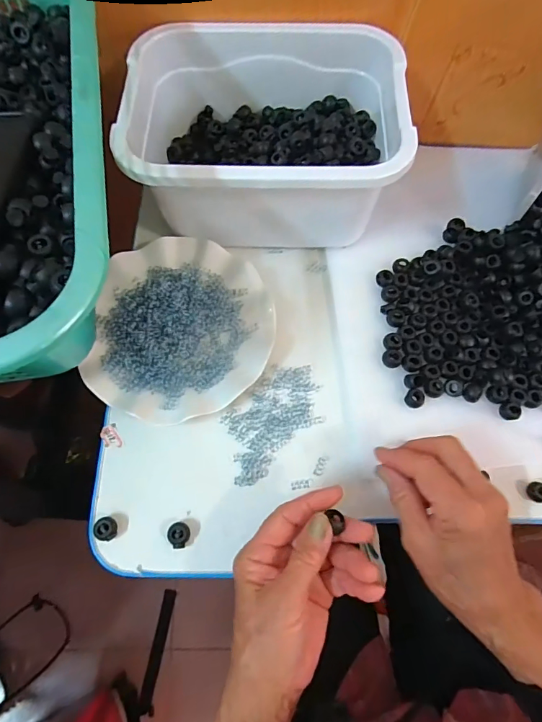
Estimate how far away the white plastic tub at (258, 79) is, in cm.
40.6
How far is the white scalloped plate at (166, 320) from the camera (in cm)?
39.5
